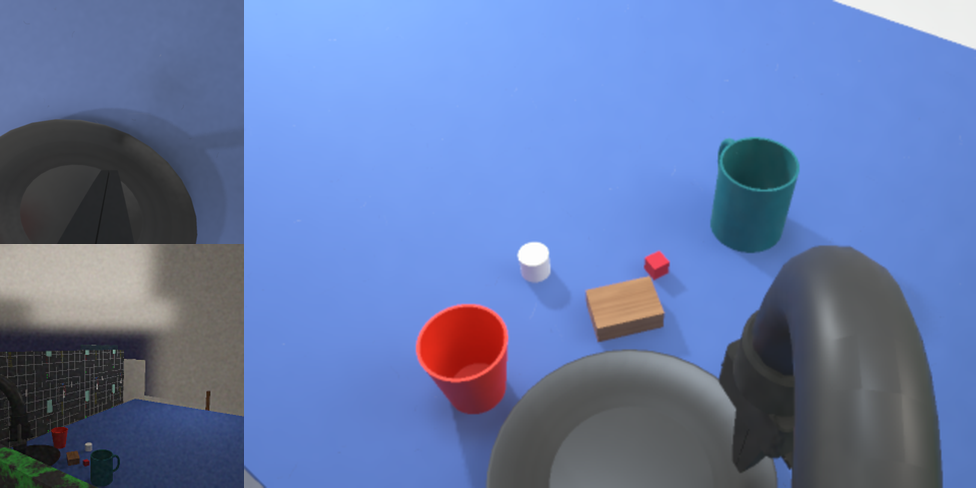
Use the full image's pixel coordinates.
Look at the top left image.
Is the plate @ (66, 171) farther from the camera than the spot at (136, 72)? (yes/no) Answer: yes
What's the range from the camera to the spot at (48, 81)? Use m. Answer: I'd say 0.144 m.
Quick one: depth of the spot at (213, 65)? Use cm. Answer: That's 13.4 cm.
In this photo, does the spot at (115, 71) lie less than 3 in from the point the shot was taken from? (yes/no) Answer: no
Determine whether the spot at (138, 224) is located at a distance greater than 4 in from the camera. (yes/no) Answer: yes
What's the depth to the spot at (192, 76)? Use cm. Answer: About 13.7 cm.
